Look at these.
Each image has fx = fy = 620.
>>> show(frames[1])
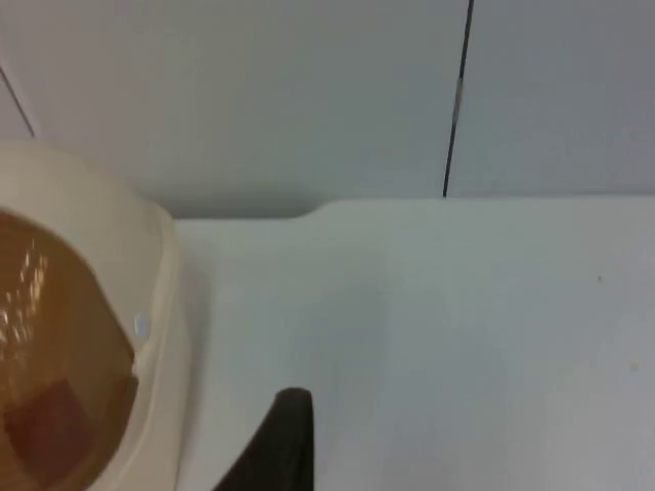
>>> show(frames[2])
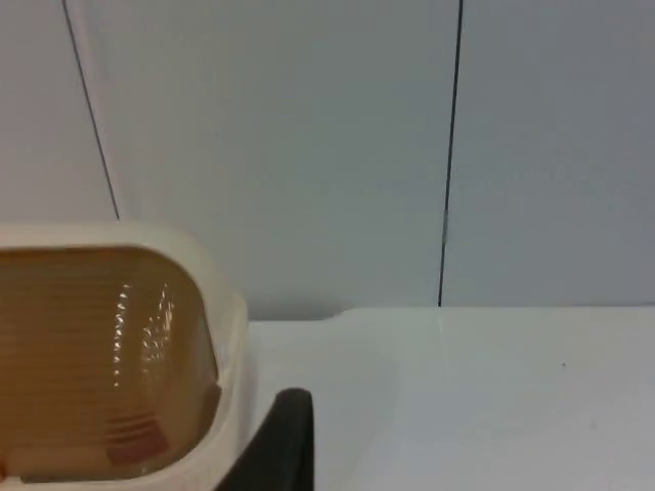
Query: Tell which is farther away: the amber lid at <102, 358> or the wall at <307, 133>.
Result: The wall.
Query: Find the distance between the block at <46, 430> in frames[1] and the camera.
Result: 31.1 cm.
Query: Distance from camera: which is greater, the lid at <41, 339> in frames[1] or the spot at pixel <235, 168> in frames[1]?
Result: The spot at pixel <235, 168> in frames[1].
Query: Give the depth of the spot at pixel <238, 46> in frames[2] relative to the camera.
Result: 63.7 cm.
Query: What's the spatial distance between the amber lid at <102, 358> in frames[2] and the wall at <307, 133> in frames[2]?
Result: 35.0 cm.
